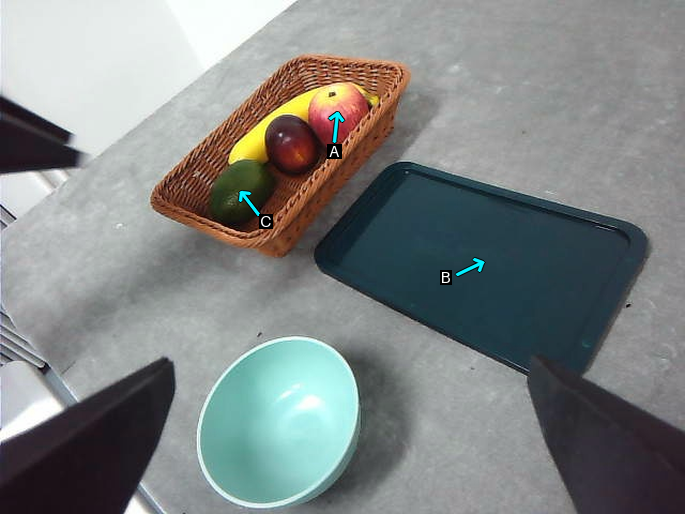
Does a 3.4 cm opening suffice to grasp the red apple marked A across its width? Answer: no
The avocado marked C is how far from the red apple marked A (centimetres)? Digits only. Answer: 13.6
